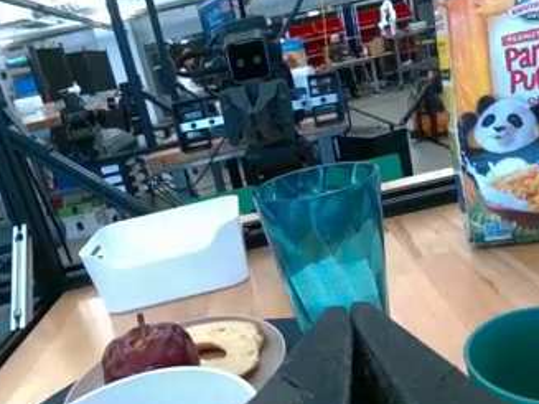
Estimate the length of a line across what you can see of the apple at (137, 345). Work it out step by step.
Real size ≈ 5.8 cm
Endpoints: (105, 352), (189, 335)
Size in pixels = √((189 − 105)² + (352 − 335)²) = 86 px
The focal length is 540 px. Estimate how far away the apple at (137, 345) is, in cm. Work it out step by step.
Depth = focal length × real size / size in pixels = 540 × 5.8 / 86 = 36.4 cm
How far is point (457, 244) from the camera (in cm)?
62.4
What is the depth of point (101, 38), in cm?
524.6
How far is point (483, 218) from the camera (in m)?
0.581
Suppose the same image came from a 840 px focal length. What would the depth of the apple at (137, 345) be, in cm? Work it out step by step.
Depth = focal length × real size / size in pixels = 840 × 5.8 / 86 = 56.7 cm
